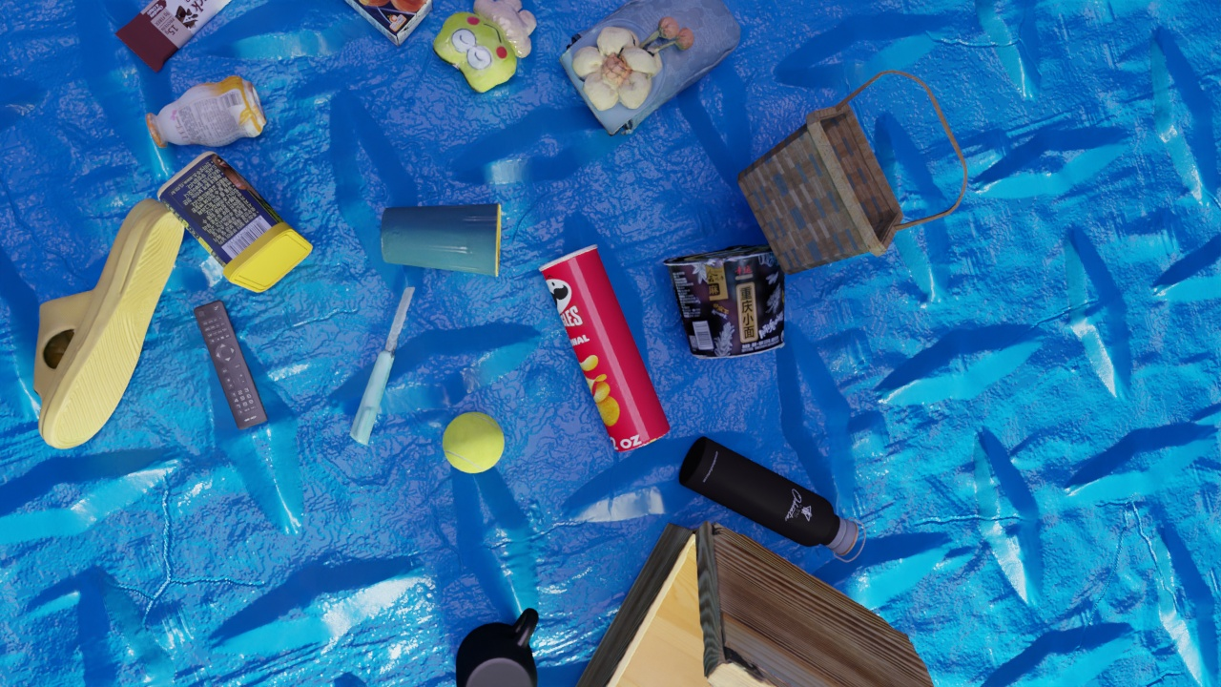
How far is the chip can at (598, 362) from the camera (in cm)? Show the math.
Opposite edges: (566, 254), (645, 445)
Actual span across the line of sight ≈ 22.8 cm
Apparent span = √((645 - 566)² + (445 - 254)²) = 207 px
Focal length ≈ 880 px
Depth = focal length × actual span / apparent span = 880 × 22.8 / 207 = 96.9 cm
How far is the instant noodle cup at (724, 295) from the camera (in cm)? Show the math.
Opposite edges: (670, 276), (784, 277)
Actual span across the line of sight ≈ 12.6 cm
Apparent span = √((784 - 670)² + (277 - 276)²) = 114 px
Depth = focal length × actual span / apparent span = 880 × 12.6 / 114 = 97.3 cm
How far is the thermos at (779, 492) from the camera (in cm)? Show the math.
Opposite edges: (685, 457), (855, 544)
Actual span across the line of sight ≈ 21.9 cm
Apparent span = √((855 - 685)² + (544 - 457)²) = 191 px
Depth = focal length × actual span / apparent span = 880 × 21.9 / 191 = 100.9 cm
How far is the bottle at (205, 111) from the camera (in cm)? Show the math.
Opposite edges: (149, 133), (260, 102)
Actual span across the line of sight ≈ 11.8 cm
Apparent span = √((260 - 149)² + (133 - 102)²) = 115 px
Depth = focal length × actual span / apparent span = 880 × 11.8 / 115 = 90.3 cm
